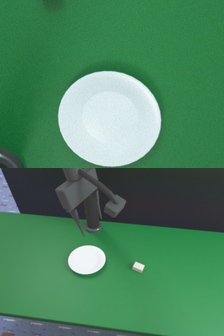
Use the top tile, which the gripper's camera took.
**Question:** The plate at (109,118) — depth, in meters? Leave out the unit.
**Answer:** 0.378

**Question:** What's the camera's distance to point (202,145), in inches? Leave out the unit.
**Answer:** 14.9

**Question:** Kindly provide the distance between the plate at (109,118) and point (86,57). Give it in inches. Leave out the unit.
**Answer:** 4.1

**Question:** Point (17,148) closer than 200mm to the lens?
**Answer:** No.

